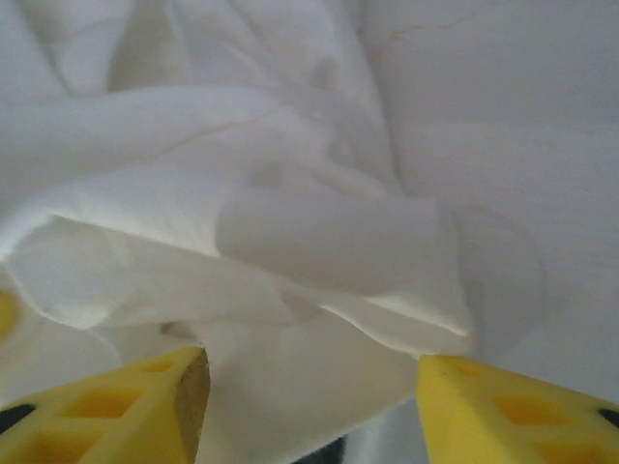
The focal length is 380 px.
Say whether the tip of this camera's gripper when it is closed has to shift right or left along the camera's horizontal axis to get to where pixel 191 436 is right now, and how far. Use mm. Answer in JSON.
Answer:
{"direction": "left", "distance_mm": 27}

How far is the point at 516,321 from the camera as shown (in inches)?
5.70

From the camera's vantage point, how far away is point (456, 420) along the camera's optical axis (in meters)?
0.071

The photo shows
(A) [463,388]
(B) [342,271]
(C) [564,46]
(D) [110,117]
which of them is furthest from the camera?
(C) [564,46]

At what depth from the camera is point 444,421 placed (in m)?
0.077

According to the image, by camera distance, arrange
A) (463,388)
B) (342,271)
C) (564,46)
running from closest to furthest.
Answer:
1. (463,388)
2. (342,271)
3. (564,46)

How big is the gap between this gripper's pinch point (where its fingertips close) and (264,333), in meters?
0.021

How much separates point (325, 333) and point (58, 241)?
0.078 m

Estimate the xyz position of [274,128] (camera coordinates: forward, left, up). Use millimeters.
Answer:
(115, 10, 31)

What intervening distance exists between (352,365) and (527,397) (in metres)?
0.046

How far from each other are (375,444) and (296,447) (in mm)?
64

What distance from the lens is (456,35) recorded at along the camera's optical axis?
0.152 meters

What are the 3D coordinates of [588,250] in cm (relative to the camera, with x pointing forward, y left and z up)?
(13.8, -10.3, -0.7)

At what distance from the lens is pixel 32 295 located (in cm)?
10.7

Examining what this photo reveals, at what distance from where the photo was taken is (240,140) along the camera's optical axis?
0.114 metres

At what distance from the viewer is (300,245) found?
9.5 centimetres

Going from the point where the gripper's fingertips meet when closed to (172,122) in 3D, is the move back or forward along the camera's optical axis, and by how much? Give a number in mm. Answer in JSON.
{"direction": "forward", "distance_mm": 23}

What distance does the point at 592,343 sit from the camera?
0.452ft

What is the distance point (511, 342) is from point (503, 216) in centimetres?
4.9

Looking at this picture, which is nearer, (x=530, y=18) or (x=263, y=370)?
(x=263, y=370)

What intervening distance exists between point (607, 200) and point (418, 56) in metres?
0.090

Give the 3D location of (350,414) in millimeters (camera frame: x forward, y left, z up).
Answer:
(101, -12, -49)

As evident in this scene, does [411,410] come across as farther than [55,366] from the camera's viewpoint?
Yes

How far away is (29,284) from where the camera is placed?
10.7cm

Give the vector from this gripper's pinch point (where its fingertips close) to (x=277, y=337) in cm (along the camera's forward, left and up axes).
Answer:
(1.5, 1.0, 0.3)

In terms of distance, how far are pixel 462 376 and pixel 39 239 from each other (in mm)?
112

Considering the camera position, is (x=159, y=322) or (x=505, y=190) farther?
(x=505, y=190)
